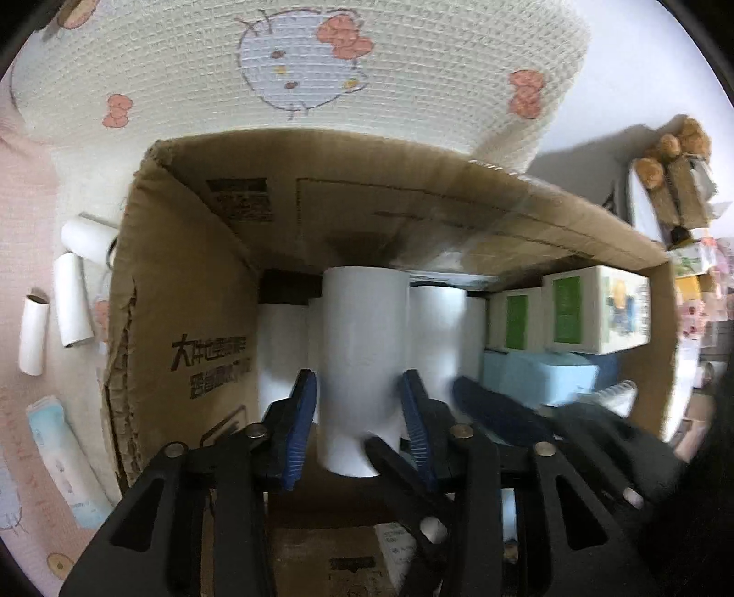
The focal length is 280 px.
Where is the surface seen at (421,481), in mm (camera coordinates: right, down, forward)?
(19, 55, 75)

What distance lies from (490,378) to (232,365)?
16.5cm

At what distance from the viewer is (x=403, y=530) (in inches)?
6.69

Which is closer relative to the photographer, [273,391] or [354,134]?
[354,134]

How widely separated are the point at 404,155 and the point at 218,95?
0.229 metres

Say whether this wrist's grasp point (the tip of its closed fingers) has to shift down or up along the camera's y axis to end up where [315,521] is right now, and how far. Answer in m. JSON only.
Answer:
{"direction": "down", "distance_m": 0.147}

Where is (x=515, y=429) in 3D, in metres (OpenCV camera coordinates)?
(0.071, 0.057, 0.106)

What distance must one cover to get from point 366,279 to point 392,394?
0.049m

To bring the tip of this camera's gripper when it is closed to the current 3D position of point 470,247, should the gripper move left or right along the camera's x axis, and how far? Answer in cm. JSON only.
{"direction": "right", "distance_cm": 5.2}

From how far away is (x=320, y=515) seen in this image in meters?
0.192

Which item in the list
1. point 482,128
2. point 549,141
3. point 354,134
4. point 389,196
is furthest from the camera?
point 549,141

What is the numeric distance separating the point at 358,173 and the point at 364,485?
261 mm

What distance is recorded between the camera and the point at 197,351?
0.095m

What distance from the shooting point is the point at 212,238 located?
10.0cm

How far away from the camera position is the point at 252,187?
0.082 metres

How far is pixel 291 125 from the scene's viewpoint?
23.9 centimetres

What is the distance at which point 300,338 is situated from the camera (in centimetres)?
19.2

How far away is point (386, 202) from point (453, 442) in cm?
8.1

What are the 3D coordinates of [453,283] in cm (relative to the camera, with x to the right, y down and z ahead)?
(6.2, -1.5, 18.3)

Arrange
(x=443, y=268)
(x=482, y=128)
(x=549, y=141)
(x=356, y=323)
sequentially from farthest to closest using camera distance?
(x=549, y=141), (x=482, y=128), (x=443, y=268), (x=356, y=323)

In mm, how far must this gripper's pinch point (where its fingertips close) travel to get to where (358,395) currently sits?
20

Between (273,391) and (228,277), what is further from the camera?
(273,391)

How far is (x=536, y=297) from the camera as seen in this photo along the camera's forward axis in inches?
6.22

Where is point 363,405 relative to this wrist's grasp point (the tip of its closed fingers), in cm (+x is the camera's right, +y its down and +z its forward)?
(0.1, 0.6, -2.1)

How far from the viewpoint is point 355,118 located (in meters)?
0.232

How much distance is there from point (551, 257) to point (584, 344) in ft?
0.170

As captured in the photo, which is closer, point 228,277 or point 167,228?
point 167,228
